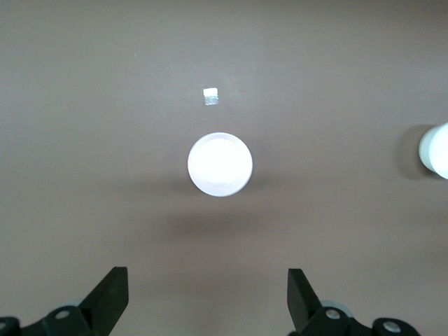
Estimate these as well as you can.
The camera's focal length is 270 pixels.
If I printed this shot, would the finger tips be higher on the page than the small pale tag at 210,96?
No.
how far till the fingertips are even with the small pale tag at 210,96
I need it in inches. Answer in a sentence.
The axial distance from the jaws to the small pale tag at 210,96 is 15.0 inches.
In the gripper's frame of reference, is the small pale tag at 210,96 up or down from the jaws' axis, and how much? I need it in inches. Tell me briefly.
Shift 6.9 inches up.
